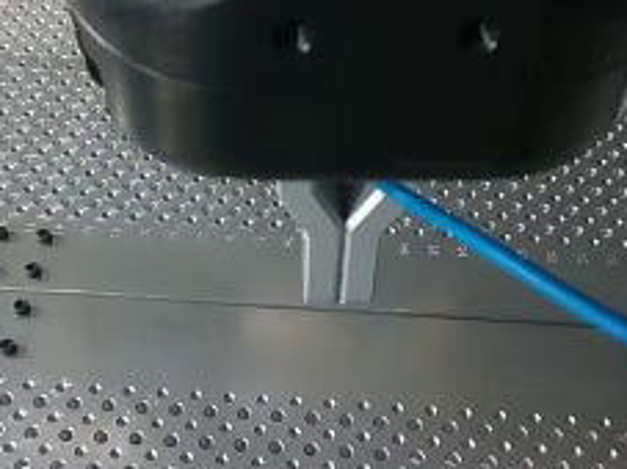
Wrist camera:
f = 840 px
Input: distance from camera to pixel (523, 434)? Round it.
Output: 49 cm.
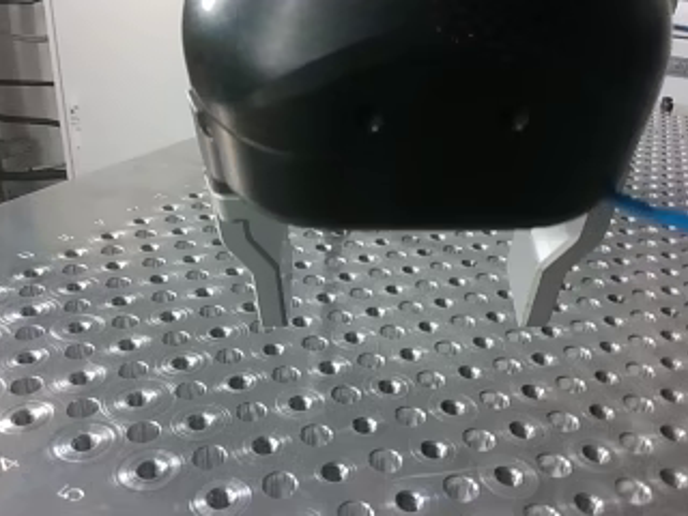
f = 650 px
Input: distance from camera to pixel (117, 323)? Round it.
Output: 22 cm.
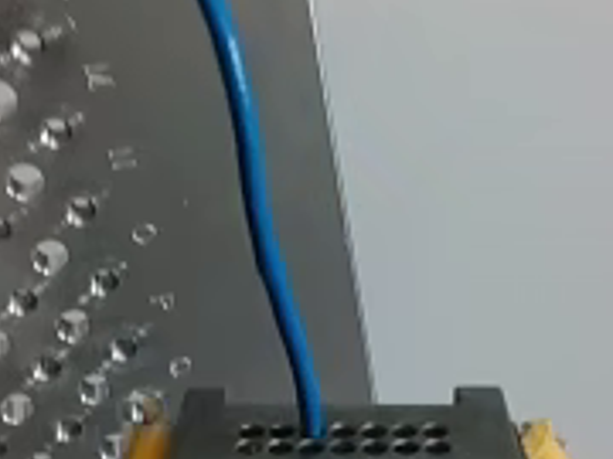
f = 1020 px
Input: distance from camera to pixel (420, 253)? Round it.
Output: 50 cm.
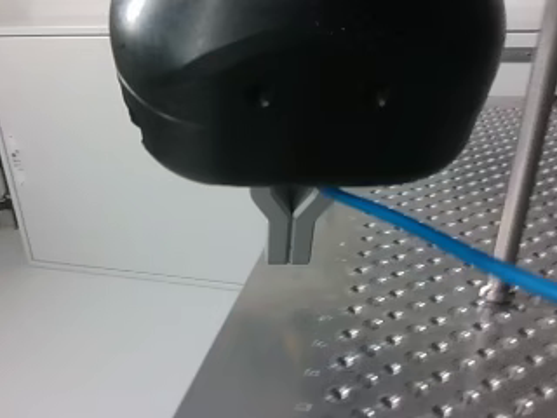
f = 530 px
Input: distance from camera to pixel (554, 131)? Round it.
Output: 55 cm.
